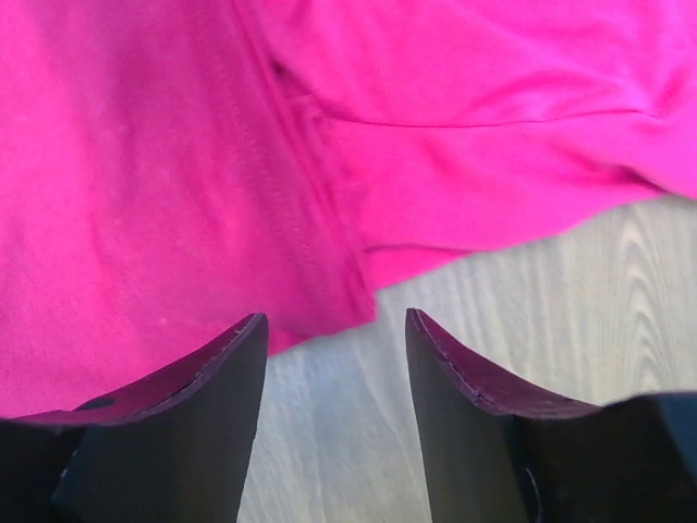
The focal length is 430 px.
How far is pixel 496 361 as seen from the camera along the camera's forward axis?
0.220 meters

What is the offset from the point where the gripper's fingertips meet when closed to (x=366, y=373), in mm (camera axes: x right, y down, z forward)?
(13, 32, 56)

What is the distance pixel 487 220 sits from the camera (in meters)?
0.203

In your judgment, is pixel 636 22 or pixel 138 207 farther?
pixel 636 22

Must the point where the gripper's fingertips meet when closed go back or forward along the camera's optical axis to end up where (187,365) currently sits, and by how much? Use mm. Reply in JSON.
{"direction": "back", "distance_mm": 52}

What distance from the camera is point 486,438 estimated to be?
62 millimetres

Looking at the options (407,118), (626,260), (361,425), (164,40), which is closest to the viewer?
(164,40)

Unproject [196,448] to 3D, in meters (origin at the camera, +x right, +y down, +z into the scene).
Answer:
(-0.029, 0.035, 0.081)

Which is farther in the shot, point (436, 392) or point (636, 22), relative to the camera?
point (636, 22)

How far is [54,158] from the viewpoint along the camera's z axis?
0.165 m

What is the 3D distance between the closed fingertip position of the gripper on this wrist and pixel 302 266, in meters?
0.045

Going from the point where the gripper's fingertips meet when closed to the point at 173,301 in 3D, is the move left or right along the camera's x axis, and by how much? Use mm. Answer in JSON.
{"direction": "left", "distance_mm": 68}

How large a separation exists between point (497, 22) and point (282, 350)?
0.580 ft

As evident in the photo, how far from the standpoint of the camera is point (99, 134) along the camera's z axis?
0.541 ft

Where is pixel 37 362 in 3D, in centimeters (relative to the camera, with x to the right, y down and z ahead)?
(-12.4, 3.9, 16.8)

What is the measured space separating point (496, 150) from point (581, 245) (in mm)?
71

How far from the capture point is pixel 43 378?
169mm

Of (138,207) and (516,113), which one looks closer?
(138,207)

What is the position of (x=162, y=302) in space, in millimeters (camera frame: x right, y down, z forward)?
(-78, 16, 178)

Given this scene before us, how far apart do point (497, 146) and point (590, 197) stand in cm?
6.0

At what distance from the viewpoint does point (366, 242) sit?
193 mm

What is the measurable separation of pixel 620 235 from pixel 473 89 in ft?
0.374

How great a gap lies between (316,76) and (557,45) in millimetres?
117

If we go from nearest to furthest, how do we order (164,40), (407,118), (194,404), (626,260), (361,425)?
(194,404) → (164,40) → (407,118) → (361,425) → (626,260)

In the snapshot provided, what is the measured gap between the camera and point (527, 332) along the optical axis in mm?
222

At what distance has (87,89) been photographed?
163 mm

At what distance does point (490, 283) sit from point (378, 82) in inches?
4.28
